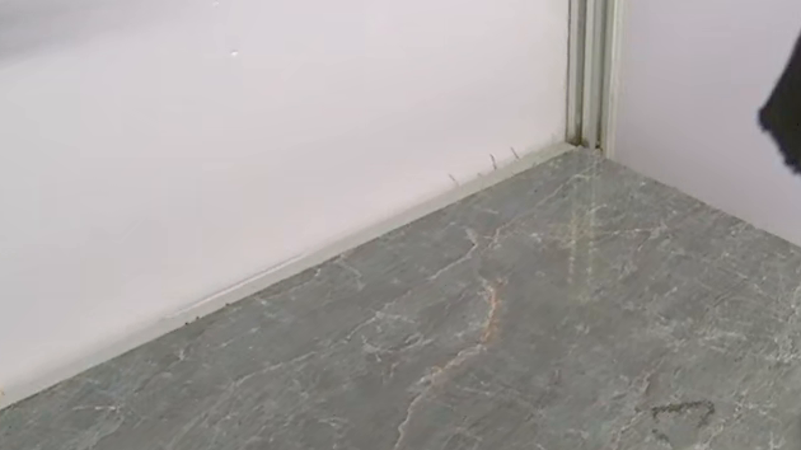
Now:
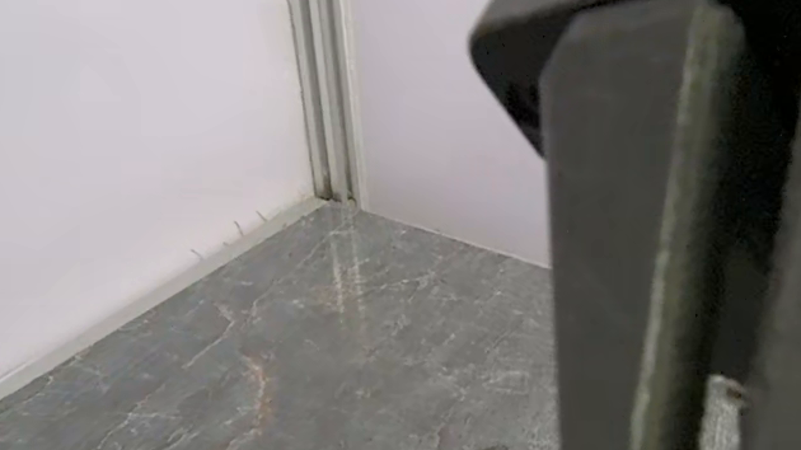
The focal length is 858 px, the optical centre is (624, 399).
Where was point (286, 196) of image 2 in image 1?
[539, 137]
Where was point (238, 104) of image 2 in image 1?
[509, 42]
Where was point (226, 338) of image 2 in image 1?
[467, 258]
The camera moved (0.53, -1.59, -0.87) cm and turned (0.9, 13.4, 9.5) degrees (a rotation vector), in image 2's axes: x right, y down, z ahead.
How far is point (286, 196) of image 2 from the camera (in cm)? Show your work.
Match in image 1: (539, 137)
Lens distortion: small, but non-square pixels can throw off triangulation
Depth by eye ~ 80.1 cm
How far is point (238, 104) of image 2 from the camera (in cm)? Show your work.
Match in image 1: (509, 42)
Lens distortion: small, but non-square pixels can throw off triangulation
Depth by eye ~ 72.1 cm
